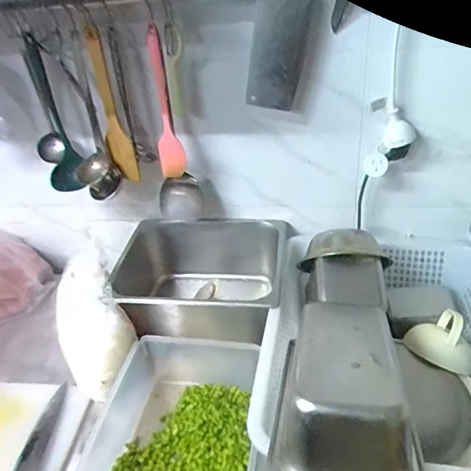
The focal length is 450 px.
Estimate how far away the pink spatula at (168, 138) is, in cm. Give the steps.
Opposite edges: (148, 25), (178, 178)
Physical size ≈ 27.9 cm
Size in pixels = √((178 - 148)² + (178 - 25)²) = 156 px
Depth = focal length · physical size / size in pixels = 450 · 27.9 / 156 = 80.5 cm
